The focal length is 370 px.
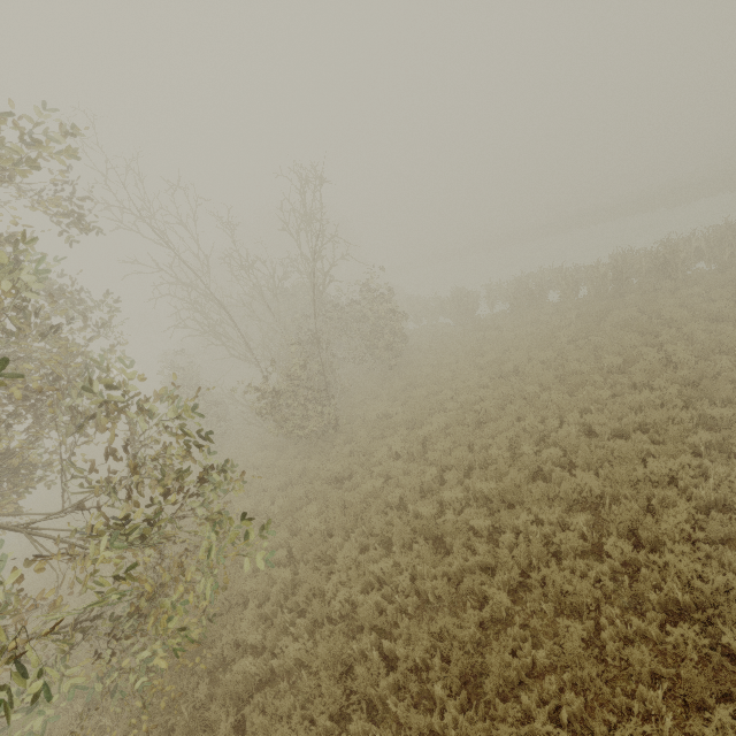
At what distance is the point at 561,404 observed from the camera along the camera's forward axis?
10.7 m

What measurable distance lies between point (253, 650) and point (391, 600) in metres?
3.01

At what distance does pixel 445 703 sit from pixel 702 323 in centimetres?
1332

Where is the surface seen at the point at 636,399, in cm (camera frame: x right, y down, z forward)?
(703, 83, 963)

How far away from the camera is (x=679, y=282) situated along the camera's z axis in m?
15.3

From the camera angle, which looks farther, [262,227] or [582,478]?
[262,227]

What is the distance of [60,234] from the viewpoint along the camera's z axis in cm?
682

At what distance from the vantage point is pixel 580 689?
5.07 m

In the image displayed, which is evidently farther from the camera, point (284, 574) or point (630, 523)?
point (284, 574)

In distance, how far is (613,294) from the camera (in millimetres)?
17672

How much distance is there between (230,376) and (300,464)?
21862 millimetres

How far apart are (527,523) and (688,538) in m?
2.59

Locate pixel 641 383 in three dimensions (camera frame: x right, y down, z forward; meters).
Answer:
(7.91, 0.45, 10.66)

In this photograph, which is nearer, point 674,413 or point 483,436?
point 674,413

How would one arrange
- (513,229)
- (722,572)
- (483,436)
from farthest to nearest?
(513,229) → (483,436) → (722,572)

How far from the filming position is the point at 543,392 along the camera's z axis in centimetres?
1156

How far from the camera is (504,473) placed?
9055mm

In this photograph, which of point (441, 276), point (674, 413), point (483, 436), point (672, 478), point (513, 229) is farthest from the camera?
point (513, 229)

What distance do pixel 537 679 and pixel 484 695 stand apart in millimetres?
810

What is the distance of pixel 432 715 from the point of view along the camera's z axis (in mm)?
5434

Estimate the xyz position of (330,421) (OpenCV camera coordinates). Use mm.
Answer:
(-1423, 2036, 14008)
